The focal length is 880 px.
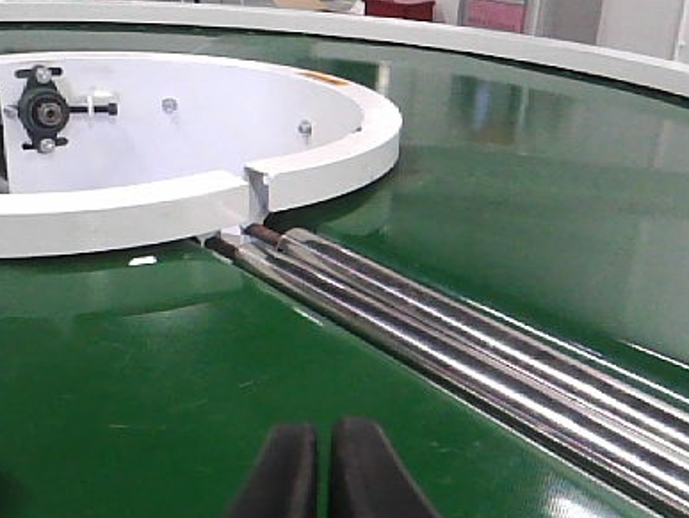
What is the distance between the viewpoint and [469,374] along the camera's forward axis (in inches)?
19.60

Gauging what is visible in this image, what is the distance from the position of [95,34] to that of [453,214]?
986mm

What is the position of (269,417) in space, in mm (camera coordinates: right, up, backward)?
(-37, -79, -438)

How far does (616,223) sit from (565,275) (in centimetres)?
13.6

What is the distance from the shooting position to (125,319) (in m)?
0.526

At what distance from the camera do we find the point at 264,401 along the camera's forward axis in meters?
0.452

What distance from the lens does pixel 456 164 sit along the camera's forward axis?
0.887 meters

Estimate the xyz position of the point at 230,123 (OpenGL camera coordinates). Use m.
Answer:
(-0.144, 0.172, -1.116)

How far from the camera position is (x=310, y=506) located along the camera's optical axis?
0.309 feet

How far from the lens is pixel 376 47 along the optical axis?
1538 mm

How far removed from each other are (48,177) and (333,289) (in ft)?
2.137

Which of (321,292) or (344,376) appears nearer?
(344,376)

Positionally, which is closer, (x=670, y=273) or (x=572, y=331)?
(x=572, y=331)

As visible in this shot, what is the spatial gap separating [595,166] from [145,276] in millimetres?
512

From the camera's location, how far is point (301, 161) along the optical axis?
28.28 inches

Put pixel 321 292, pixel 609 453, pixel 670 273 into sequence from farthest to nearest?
pixel 670 273, pixel 321 292, pixel 609 453

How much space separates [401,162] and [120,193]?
344 millimetres

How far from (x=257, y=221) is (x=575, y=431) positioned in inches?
12.61

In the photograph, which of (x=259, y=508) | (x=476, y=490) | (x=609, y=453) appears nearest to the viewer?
(x=259, y=508)

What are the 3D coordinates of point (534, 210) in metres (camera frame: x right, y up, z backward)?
(0.164, 0.041, -0.764)

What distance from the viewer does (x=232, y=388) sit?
0.461 meters

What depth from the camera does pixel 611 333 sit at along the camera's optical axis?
55.5 cm

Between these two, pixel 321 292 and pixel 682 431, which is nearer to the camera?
pixel 682 431
